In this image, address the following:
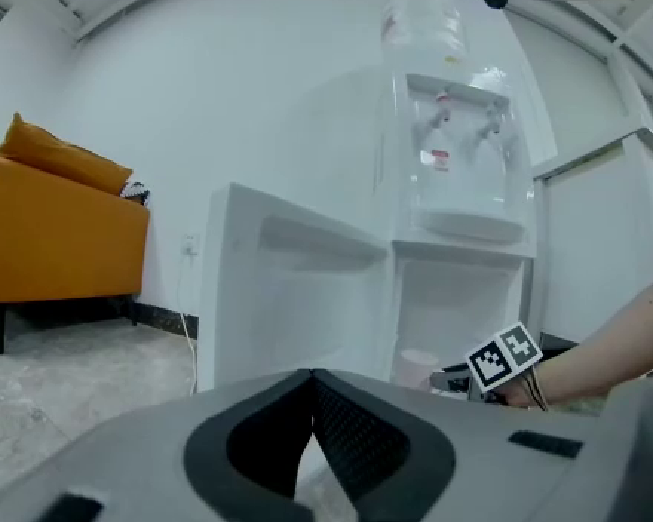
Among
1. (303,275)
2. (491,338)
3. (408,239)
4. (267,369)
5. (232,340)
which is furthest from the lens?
(408,239)

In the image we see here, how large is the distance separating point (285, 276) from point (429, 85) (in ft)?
1.57

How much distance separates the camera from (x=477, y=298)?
40.3 cm

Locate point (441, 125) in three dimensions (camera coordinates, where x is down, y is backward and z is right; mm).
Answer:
(-271, -388, 234)

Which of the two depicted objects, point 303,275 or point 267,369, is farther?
point 303,275

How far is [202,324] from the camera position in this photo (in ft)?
0.48

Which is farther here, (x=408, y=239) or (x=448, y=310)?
(x=448, y=310)

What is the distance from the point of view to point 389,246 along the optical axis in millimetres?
352

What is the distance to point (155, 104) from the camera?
863 mm

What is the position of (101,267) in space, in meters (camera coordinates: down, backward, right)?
(0.025, -0.610, -0.837)

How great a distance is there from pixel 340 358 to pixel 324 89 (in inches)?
38.49

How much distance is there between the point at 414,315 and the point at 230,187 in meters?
0.39

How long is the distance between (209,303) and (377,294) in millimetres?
273

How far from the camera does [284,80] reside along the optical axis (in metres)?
0.81

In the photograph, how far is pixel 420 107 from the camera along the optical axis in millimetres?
384

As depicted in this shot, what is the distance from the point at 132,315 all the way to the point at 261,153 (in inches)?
36.61

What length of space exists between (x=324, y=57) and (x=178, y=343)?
1.37m

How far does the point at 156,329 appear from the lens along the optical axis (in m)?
0.81

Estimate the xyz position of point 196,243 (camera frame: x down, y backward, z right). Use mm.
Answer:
(-69, -809, -517)

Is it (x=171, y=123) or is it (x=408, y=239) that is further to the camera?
(x=171, y=123)

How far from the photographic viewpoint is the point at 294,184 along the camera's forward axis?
30.96 inches

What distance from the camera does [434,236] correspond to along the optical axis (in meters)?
0.34

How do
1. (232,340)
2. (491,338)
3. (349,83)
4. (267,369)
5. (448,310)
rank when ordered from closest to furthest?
(232,340)
(267,369)
(491,338)
(448,310)
(349,83)
